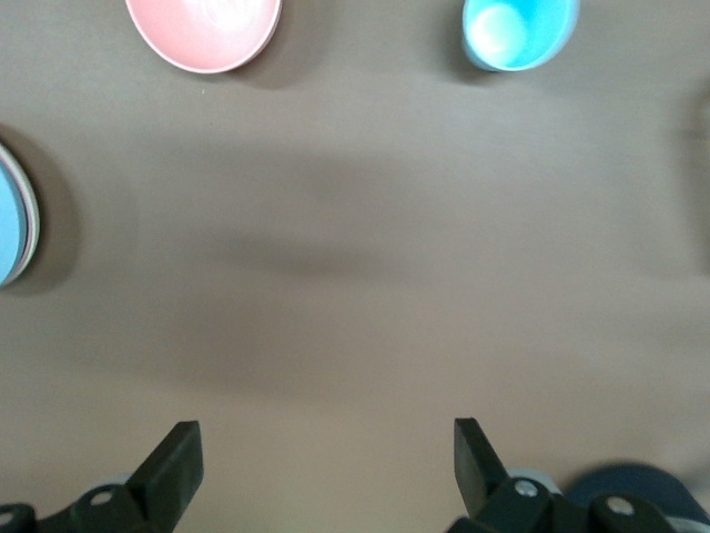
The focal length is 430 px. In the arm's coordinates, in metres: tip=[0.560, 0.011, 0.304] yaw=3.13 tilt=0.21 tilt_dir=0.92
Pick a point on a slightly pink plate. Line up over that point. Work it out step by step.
Slightly pink plate: at (201, 36)
Where the gripper would land: (381, 243)
Error right in the image ≈ -0.171 m
Error up in the image ≈ 0.202 m
Image right, in the arm's axes = (cos(yaw), sin(yaw)) = (cos(3.13), sin(3.13)) = (-1.000, 0.012)
Image up, in the arm's axes = (-sin(yaw), cos(yaw)) = (-0.012, -1.000)
Move = error right * image right + error up * image up = -0.171 * (-1.000, 0.012) + 0.202 * (-0.012, -1.000) = (0.169, -0.204) m
Target = tip + move = (0.560, 0.011) + (0.169, -0.204) = (0.729, -0.193) m
Length of the move = sqrt(0.169^2 + (-0.204)^2) = 0.265 m
Lined up already (within 0.02 m)? 0.265 >= 0.02, so no
